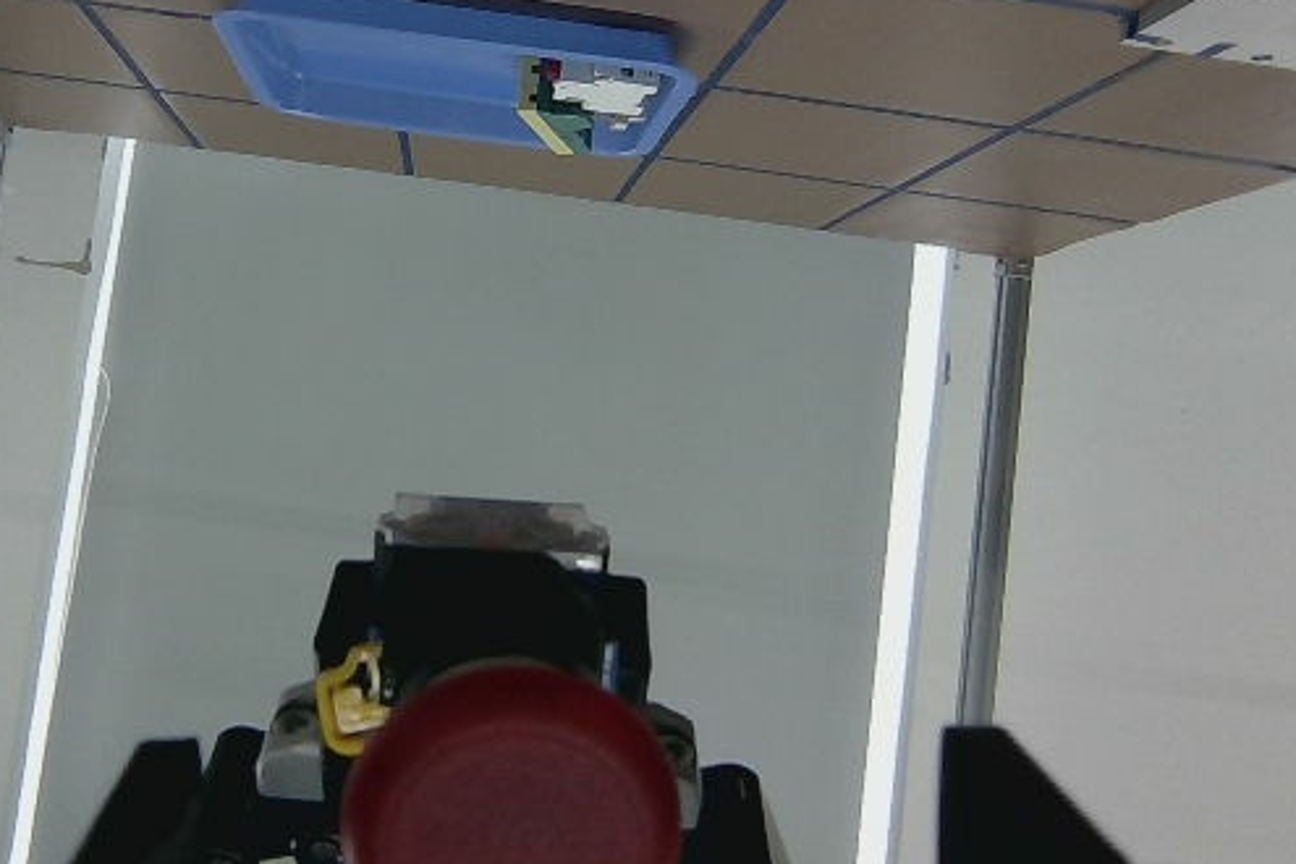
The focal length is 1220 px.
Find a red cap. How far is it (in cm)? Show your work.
Pixel: (511, 799)
Opposite edges: (344, 807), (676, 807)
Size in the image = 676 − 344 = 332 px
Actual size ≈ 3.7 cm
Distance from the camera = focal length × actual size / size in the image = 1220 × 3.7 / 332 = 13.6 cm
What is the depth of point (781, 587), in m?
2.475
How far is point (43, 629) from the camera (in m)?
2.485
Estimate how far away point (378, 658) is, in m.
0.176
